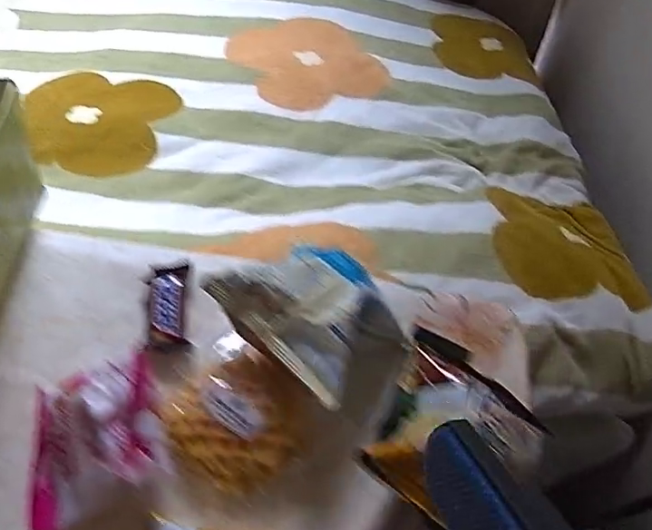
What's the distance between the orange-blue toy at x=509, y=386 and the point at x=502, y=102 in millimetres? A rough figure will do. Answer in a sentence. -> I don't see any orange-blue toy in this image.
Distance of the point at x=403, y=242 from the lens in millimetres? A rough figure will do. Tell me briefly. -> 652 mm, roughly.
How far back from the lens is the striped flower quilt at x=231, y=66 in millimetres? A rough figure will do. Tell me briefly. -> 892 mm.
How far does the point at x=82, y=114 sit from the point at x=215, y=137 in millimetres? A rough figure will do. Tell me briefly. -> Roughly 208 mm.
